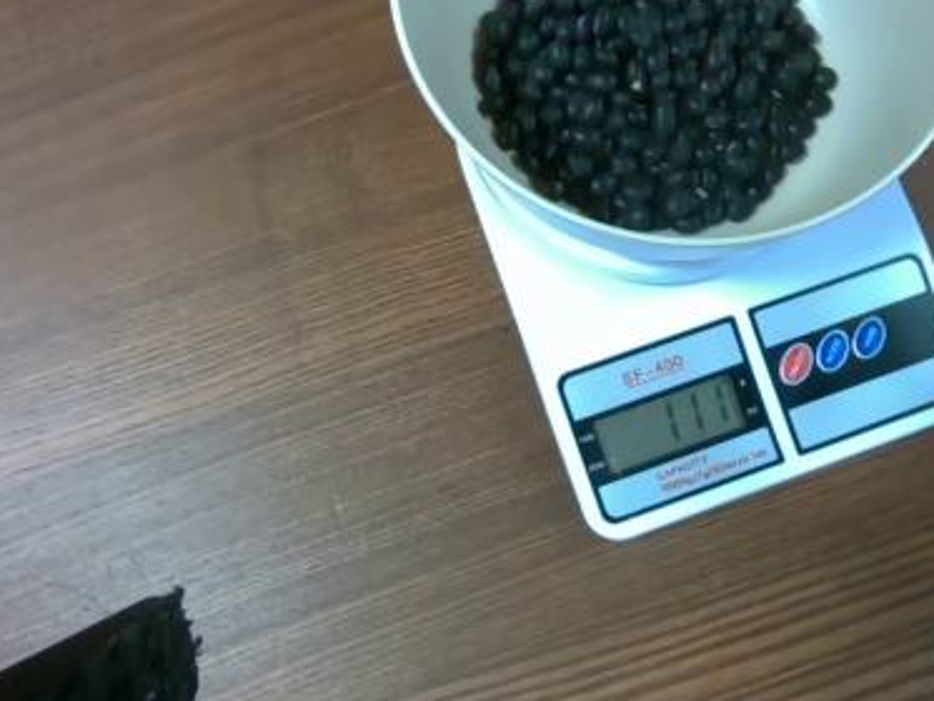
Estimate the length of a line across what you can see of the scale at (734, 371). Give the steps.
True size ≈ 15.0 cm
Edge pixels: (528, 353), (915, 221)
Size in the image = sqrt((915 - 528)^2 + (353 - 221)^2) = 409 px
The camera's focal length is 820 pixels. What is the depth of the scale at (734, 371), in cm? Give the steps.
Depth = focal length * true size / size in the image = 820 * 15.0 / 409 = 30.1 cm
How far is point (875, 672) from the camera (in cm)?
29.5
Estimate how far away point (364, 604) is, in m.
0.29
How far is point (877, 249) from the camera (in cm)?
29.8
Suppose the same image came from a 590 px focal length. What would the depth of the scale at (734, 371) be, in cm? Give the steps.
Depth = focal length * true size / size in the image = 590 * 15.0 / 409 = 21.6 cm
